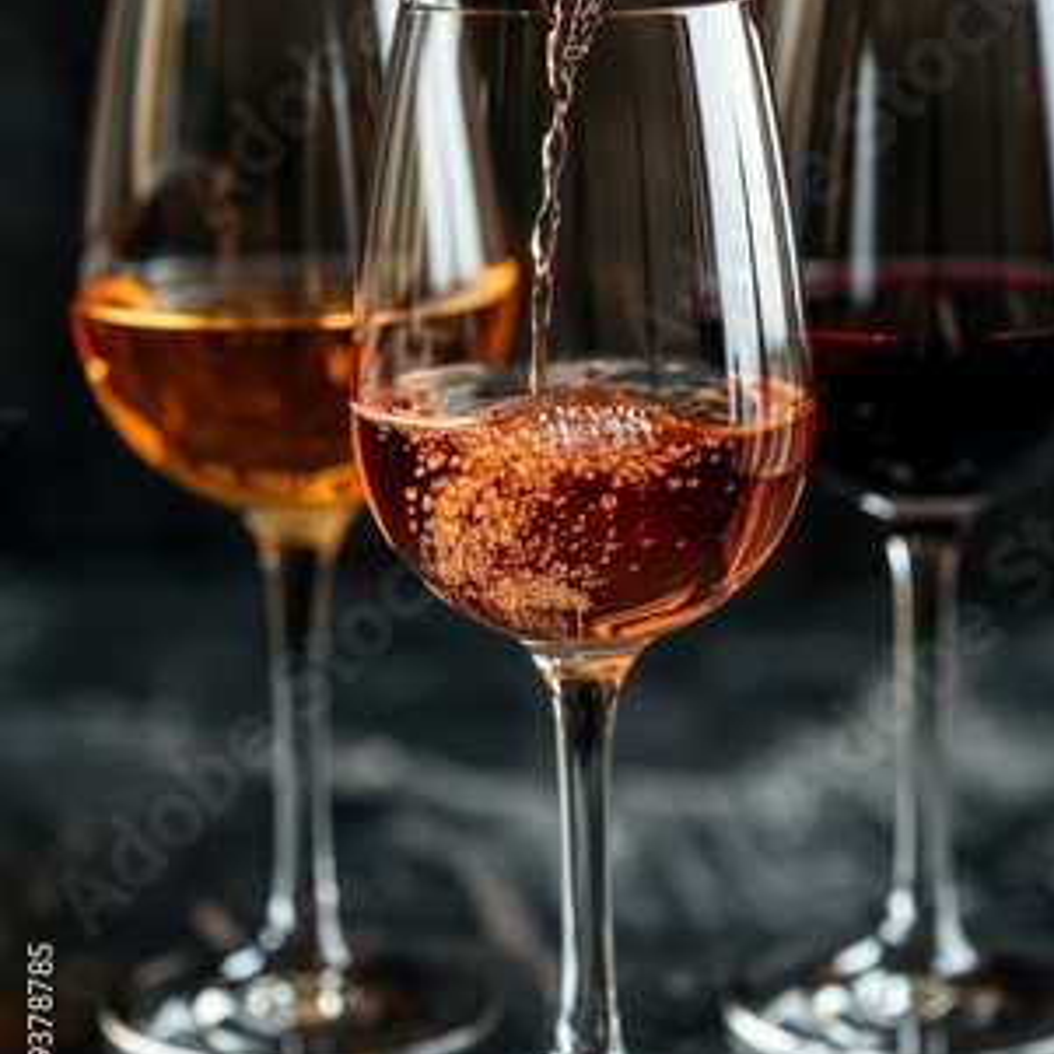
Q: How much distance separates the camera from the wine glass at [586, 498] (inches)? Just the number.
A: 33.3
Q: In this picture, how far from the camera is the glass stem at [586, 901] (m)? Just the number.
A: 0.898
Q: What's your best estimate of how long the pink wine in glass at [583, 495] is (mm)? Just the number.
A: 74
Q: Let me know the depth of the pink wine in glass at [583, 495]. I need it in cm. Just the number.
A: 84.4
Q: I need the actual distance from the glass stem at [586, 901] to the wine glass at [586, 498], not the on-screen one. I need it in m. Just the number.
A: 0.091
